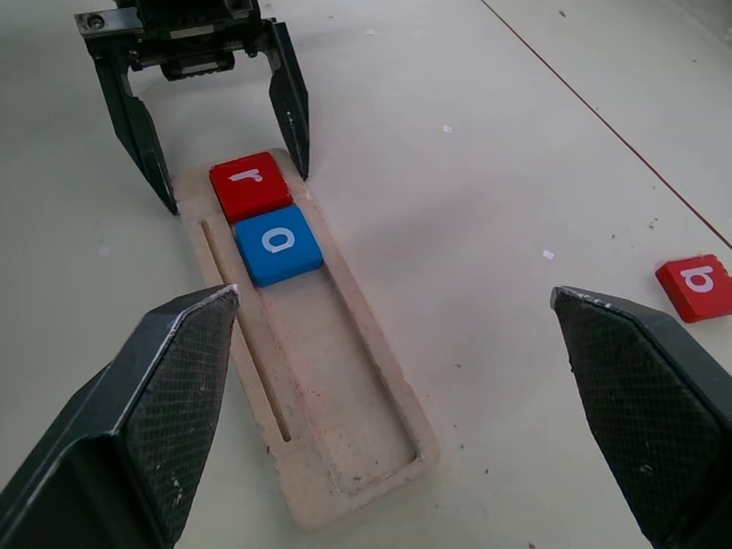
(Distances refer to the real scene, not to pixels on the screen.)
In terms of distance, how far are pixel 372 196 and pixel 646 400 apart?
173 mm

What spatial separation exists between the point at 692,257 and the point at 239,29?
0.806 ft

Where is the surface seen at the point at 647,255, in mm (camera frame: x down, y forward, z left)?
(-9, 222, -142)

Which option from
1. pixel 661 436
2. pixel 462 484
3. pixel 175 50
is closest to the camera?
pixel 661 436

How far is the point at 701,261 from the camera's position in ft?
0.712

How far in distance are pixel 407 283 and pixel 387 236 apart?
0.027 meters

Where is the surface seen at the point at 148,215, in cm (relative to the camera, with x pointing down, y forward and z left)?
(-2.8, 21.3, 10.1)

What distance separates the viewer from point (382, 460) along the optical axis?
16.5 centimetres

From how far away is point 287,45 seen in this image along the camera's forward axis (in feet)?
0.716

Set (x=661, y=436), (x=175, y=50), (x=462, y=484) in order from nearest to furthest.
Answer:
(x=661, y=436) < (x=462, y=484) < (x=175, y=50)

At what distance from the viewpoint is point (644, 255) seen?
0.222 meters

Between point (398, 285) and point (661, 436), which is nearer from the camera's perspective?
point (661, 436)

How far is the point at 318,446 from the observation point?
0.166 meters

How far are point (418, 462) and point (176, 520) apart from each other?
0.378 feet

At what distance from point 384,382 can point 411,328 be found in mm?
26

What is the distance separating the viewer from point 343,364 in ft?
0.598

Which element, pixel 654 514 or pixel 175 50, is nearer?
pixel 654 514

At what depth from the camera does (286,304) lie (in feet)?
0.632

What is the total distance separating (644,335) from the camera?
0.071 meters

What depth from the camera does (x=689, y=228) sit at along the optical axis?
0.231m

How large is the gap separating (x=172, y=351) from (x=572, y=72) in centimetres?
30.9

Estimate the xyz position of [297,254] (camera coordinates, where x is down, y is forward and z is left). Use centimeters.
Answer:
(-0.9, 19.8, 2.7)

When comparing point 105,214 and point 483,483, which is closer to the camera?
point 483,483
